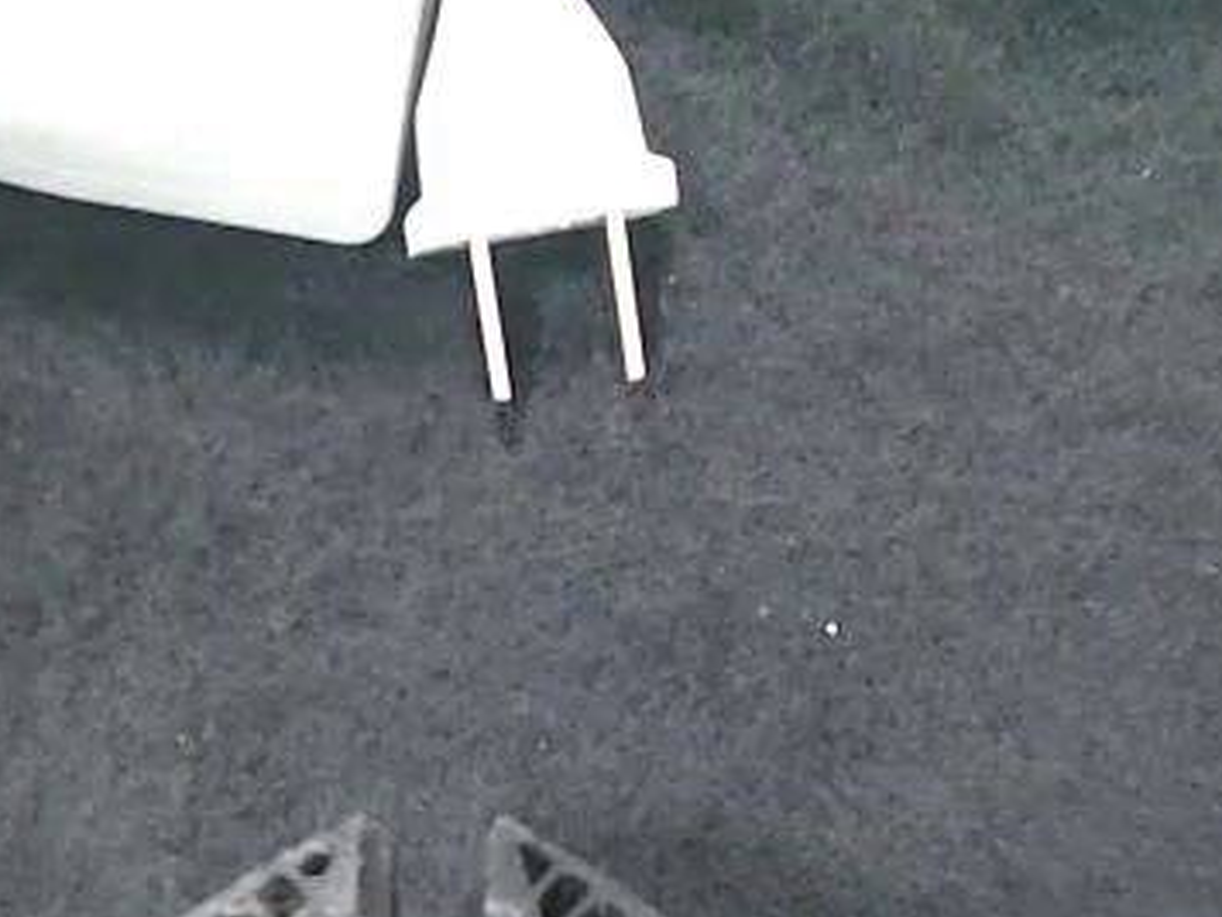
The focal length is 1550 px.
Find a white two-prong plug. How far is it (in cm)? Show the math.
Position in the image: (530, 149)
Endpoints: (417, 118), (643, 134)
Apparent span = sqrt((643 - 417)**2 + (134 - 118)**2) = 227 px
Actual span ~ 2.0 cm
Distance = focal length * actual span / apparent span = 1550 * 2.0 / 227 = 13.7 cm
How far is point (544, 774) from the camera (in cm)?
14.3
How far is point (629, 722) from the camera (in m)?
0.14
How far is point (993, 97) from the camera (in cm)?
15.2
